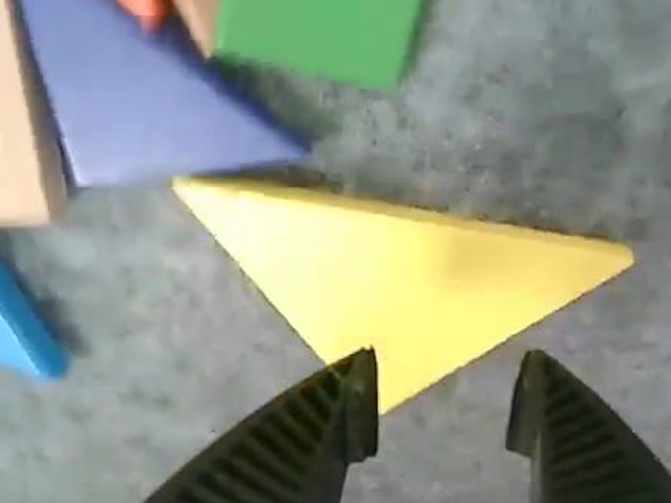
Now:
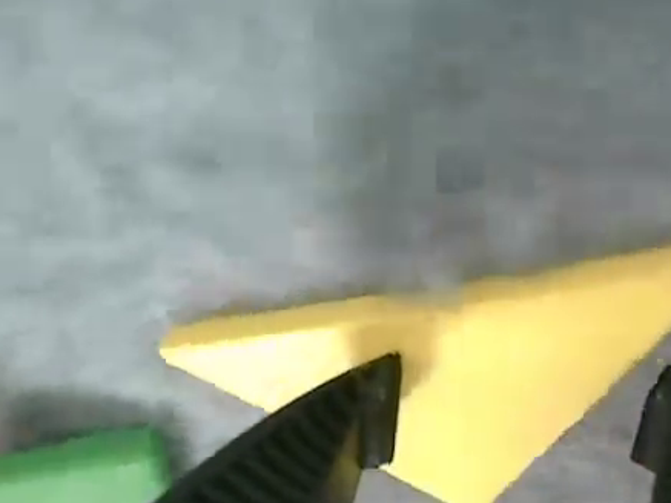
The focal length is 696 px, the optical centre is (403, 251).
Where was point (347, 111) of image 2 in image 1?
out of view
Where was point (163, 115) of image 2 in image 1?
out of view
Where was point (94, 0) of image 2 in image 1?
out of view
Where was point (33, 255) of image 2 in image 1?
out of view
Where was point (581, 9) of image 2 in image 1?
out of view
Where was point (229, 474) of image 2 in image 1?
on the gripper
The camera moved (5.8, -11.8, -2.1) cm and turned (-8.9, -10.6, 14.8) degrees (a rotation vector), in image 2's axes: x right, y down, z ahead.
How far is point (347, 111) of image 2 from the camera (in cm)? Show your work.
Same point in image 1: out of view, so can't triangulate
Depth ≈ 9.4 cm
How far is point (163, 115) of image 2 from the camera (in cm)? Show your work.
Same point in image 1: out of view, so can't triangulate
Depth ≈ 9.6 cm
